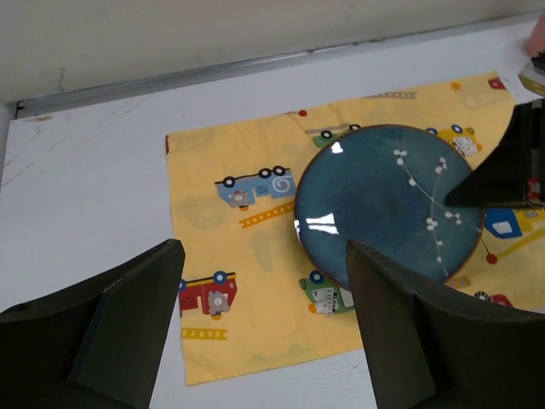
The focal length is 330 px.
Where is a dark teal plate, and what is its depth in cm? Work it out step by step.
Position in the image: (375, 187)
Opposite edges: (294, 212), (444, 200)
Size in pixels = sqrt((444 - 294)**2 + (212 - 200)**2) = 150 px
Physical size ~ 18.2 cm
Depth = focal length * physical size / size in pixels = 330 * 18.2 / 150 = 40.0 cm
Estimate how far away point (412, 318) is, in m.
0.078
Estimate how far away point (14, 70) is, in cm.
52.7
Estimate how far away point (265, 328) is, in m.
0.413
